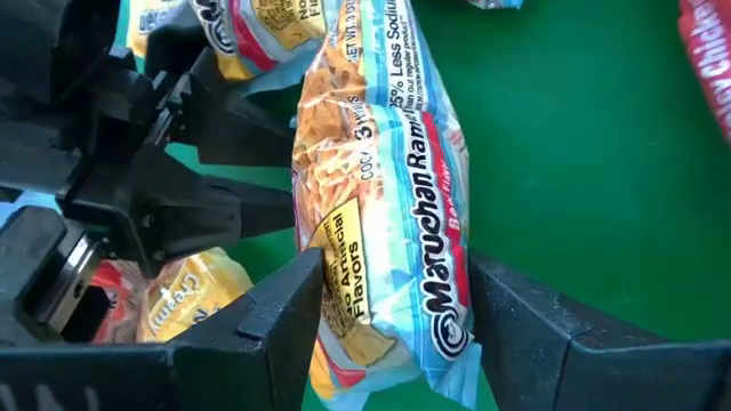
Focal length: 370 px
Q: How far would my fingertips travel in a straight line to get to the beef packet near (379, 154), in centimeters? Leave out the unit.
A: 3.5
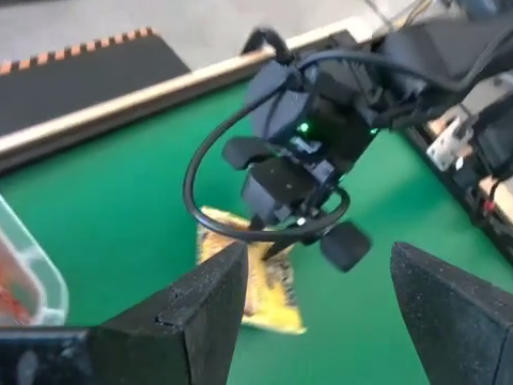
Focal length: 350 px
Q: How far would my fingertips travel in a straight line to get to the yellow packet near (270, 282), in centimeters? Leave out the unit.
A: 27.1
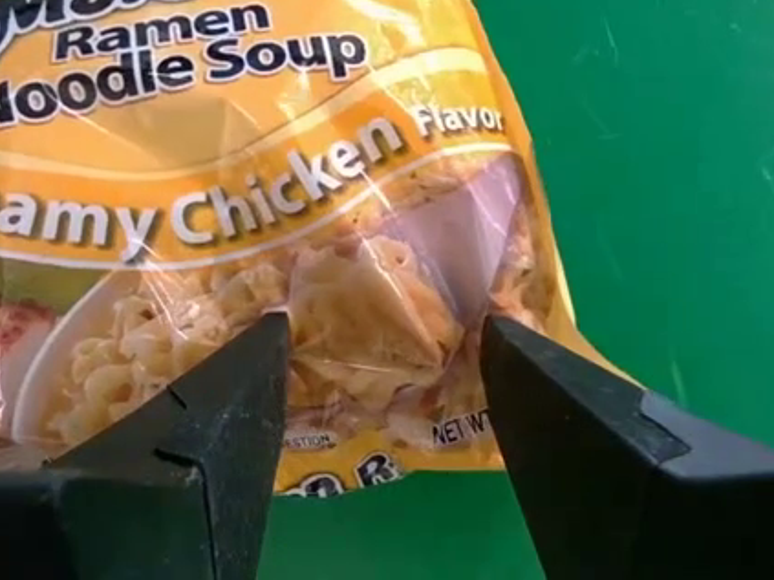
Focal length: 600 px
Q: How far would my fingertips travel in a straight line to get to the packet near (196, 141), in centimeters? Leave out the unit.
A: 5.1
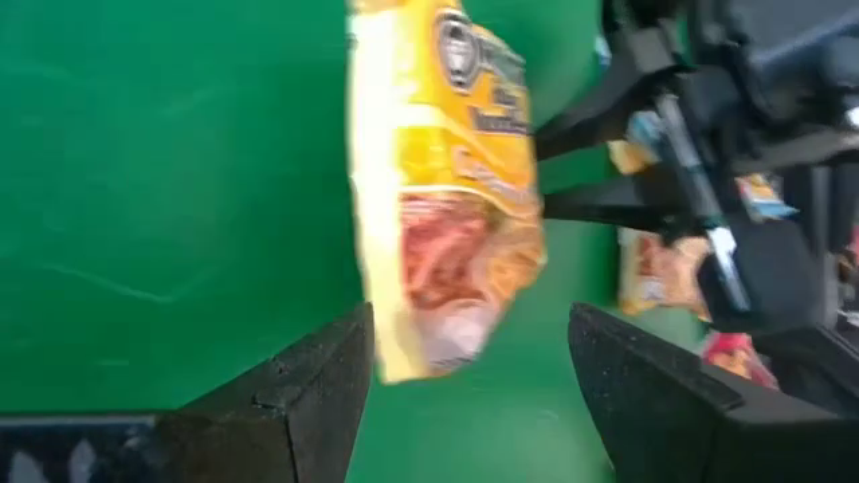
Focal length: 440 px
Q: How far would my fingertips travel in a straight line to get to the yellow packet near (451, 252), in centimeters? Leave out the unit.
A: 2.4
